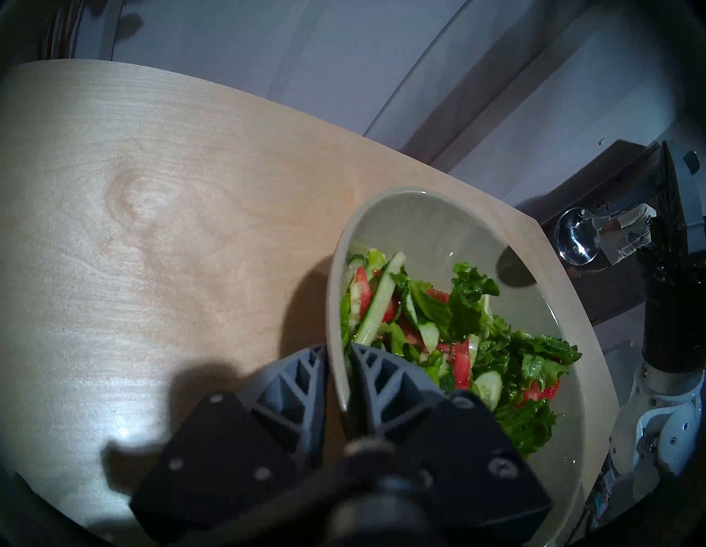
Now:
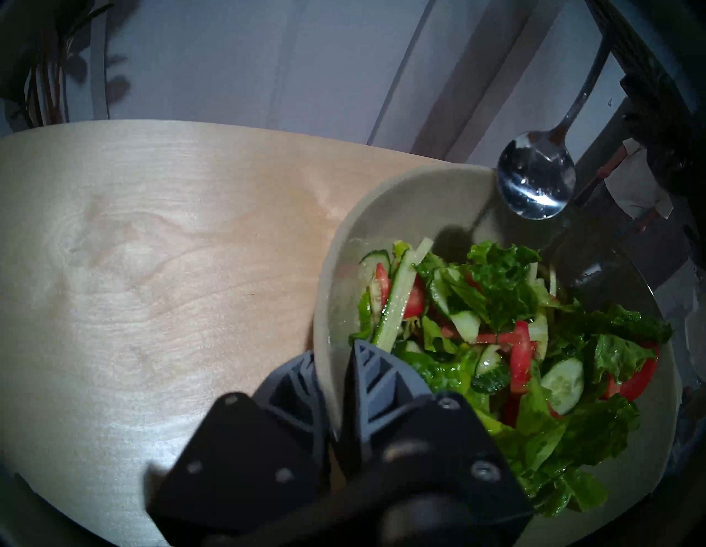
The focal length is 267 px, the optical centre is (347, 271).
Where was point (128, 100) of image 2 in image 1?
[139, 42]
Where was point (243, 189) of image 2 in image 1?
[293, 175]
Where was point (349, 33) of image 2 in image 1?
[374, 23]
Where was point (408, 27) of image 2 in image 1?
[431, 31]
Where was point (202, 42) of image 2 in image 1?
out of view
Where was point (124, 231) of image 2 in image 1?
[190, 197]
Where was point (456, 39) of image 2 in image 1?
[472, 52]
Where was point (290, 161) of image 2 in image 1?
[329, 154]
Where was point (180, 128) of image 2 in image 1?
[230, 97]
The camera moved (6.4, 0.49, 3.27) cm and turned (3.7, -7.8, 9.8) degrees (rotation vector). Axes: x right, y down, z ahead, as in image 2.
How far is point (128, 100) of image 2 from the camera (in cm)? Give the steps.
Same point in image 1: (139, 42)
Lens distortion: too large to triangulate
Depth by eye ~ 100.5 cm
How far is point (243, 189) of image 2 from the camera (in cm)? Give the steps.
Same point in image 1: (293, 175)
Lens distortion: small
Without the rotation = (293, 175) rotated by (-3.7, 7.8, -9.8) degrees = (317, 203)
Shift in x = 317 - 243 = 74 px
Pixels from centre = 317 - 347 = -30 px
Depth = (focal length * move right - pixels from centre * move ahead) / shift = (267 * 6.4 - (-30) * 3.27) / 74 = (1708.8 - (-98.1)) / 74 = 1806.9 / 74 = 24.4 cm
